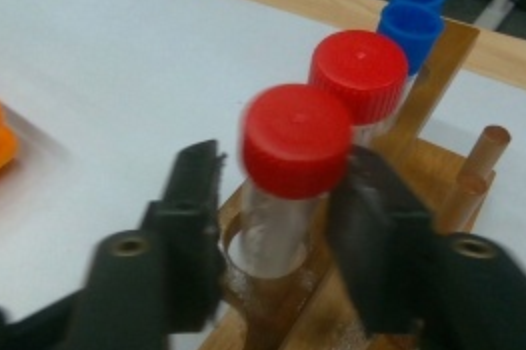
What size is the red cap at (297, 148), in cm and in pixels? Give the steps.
True span ≈ 1.9 cm
Edge pixels: (297, 85), (297, 199)
Span in the image = 199 − 85 = 114 px
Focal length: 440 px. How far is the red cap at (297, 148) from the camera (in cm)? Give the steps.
Depth = focal length × true span ÷ span in the image = 440 × 1.9 ÷ 114 = 7.3 cm
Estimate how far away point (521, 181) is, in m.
0.233
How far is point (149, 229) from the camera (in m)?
0.076
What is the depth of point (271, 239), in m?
0.082
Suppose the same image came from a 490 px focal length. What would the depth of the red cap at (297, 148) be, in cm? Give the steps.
Depth = focal length × true span ÷ span in the image = 490 × 1.9 ÷ 114 = 8.2 cm
